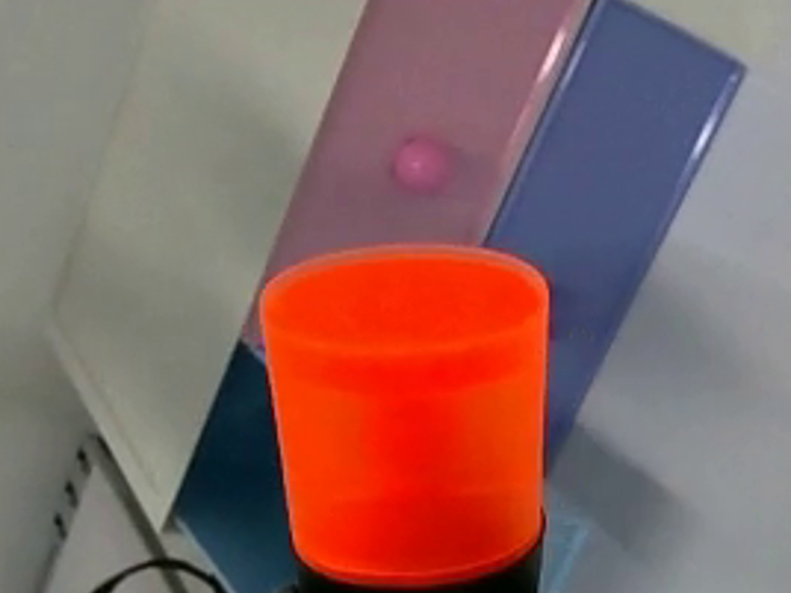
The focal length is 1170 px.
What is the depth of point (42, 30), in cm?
73.8
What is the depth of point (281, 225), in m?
0.374
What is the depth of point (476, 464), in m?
0.113
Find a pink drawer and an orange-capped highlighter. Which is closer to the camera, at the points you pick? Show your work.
Pink drawer: at (467, 25), depth: about 37.1 cm
Orange-capped highlighter: at (408, 355), depth: about 10.4 cm
Compare the depths: 10.4 < 37.1
Closer: orange-capped highlighter
